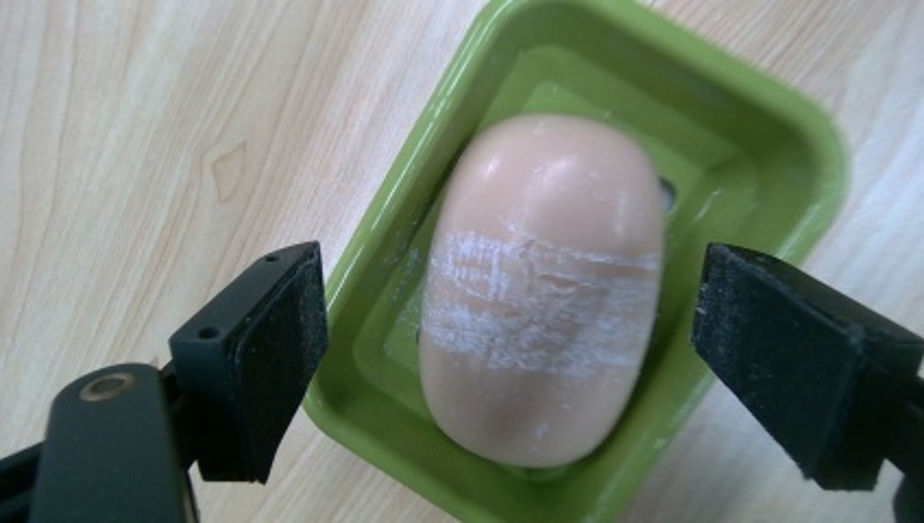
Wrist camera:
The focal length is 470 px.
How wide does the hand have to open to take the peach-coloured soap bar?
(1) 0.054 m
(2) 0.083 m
(1)
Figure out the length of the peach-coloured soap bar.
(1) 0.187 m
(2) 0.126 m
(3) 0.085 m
(3)
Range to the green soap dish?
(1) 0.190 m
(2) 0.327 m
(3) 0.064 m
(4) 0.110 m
(4)
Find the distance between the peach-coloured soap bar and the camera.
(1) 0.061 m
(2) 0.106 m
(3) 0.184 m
(2)
